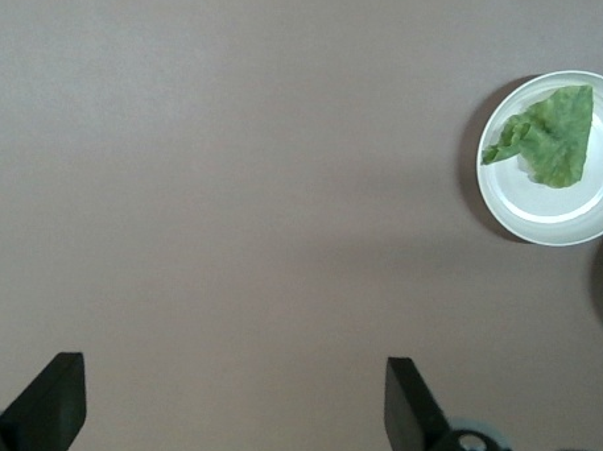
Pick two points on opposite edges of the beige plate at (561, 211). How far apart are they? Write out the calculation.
Physical span: about 19.9 cm
Opposite edges: (564, 71), (564, 245)
Apparent span = 245 - 71 = 174 px
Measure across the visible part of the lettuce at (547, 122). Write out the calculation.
Physical span: about 9.6 cm
Opposite edges: (530, 170), (560, 88)
Apparent span = sqrt((560 - 530)^2 + (170 - 88)^2) = 87 px
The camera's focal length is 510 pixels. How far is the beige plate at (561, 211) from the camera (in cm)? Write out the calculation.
Distance = focal length * physical span / apparent span = 510 * 19.9 / 174 = 58.3 cm
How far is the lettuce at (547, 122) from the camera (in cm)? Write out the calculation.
Distance = focal length * physical span / apparent span = 510 * 9.6 / 87 = 56.3 cm
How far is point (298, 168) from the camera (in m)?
0.595
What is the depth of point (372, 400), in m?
0.634
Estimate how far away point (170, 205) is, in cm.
60.0
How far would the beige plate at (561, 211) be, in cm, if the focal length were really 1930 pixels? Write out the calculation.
Distance = focal length * physical span / apparent span = 1930 * 19.9 / 174 = 220.7 cm
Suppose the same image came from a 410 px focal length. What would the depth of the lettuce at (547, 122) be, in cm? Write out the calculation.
Distance = focal length * physical span / apparent span = 410 * 9.6 / 87 = 45.2 cm
